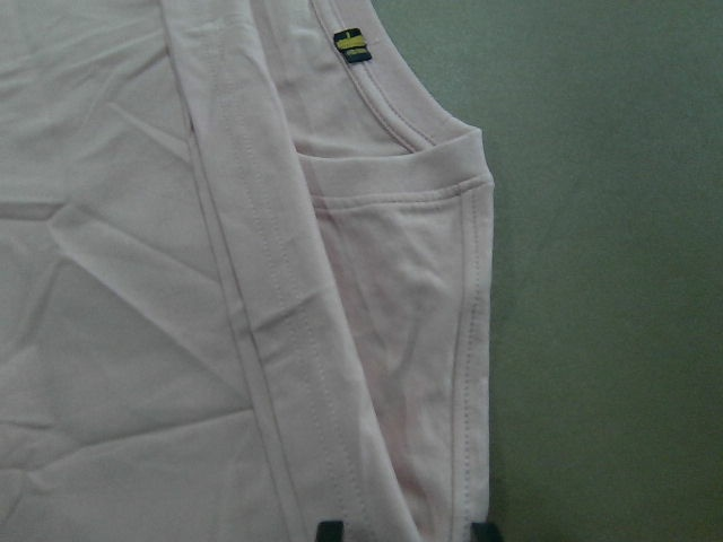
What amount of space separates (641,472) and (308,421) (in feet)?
0.35

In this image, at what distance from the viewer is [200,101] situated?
0.21 meters

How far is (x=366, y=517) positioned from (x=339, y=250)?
3.53 inches

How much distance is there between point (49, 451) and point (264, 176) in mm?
120

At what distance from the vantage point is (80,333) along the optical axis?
0.605 ft

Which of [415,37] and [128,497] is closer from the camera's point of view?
[128,497]

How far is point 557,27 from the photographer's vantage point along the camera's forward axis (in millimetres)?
221

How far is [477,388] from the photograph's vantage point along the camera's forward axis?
17.5 cm

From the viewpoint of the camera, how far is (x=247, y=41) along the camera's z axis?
221 mm

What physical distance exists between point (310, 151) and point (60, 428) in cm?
13.1

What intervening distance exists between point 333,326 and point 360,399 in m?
0.03

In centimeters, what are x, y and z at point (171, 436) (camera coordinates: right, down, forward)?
(-6.3, 5.5, 17.3)

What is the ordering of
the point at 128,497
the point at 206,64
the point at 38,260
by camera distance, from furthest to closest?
the point at 206,64 > the point at 38,260 > the point at 128,497

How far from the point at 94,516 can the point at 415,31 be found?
218 mm

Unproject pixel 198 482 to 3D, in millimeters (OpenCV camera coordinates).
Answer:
(-53, 69, 168)

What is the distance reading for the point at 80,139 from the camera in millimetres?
209

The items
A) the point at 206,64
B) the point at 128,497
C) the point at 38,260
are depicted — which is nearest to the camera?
the point at 128,497

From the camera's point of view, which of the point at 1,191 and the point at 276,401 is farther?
the point at 1,191

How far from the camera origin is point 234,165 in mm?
203

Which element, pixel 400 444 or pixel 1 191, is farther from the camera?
pixel 1 191

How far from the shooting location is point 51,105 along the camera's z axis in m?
0.21

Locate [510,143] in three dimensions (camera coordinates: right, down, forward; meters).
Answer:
(0.057, -0.049, 0.204)

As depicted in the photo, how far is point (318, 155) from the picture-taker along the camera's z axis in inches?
8.04
